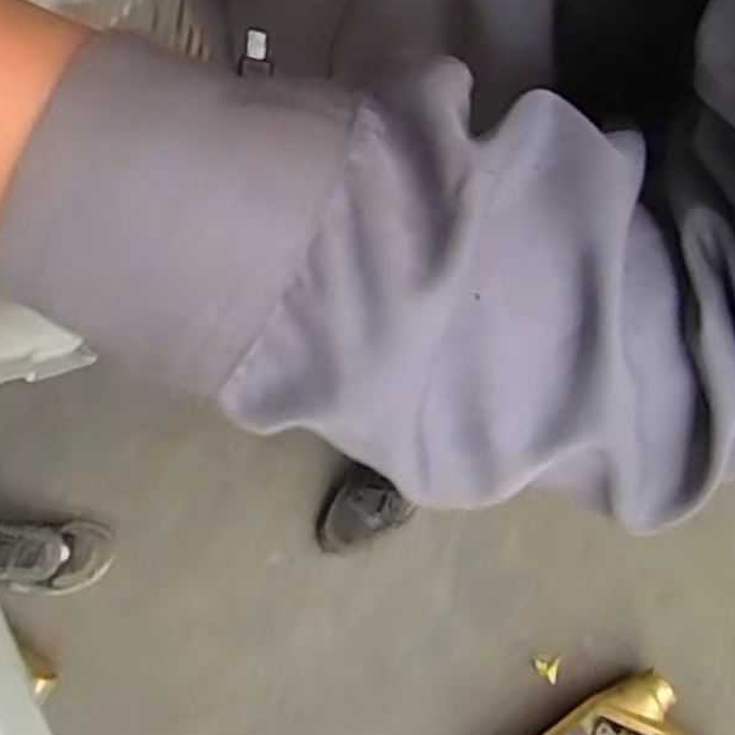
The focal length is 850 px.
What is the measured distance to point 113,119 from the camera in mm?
146

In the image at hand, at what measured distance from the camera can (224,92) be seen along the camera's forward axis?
0.516 feet

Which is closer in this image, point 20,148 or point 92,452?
point 20,148

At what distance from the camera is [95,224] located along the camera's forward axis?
0.491ft

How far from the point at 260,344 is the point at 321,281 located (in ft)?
0.060

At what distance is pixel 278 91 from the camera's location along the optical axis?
0.538 ft

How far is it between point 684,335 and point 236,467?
3.899ft

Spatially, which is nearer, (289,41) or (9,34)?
(9,34)

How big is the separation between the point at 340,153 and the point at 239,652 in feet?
3.951

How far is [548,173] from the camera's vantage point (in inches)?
6.87

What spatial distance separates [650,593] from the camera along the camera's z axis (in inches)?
45.80

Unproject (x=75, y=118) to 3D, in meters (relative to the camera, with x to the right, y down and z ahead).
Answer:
(-0.046, -0.040, 0.144)

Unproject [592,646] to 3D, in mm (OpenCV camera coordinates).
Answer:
(317, 391, 1165)

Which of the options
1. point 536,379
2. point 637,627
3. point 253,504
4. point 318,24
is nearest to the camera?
point 536,379

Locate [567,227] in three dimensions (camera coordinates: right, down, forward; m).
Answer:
(0.042, -0.029, 0.172)

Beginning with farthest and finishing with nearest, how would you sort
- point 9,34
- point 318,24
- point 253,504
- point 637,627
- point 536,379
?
point 253,504 → point 637,627 → point 318,24 → point 536,379 → point 9,34

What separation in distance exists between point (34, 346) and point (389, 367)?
675 mm

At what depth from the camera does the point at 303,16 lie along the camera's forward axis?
286 millimetres

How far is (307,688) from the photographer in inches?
48.53

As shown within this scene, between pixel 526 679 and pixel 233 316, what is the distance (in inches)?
44.61

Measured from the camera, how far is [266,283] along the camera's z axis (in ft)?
0.518

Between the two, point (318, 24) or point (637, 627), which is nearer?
point (318, 24)

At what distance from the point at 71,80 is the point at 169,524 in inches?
50.02
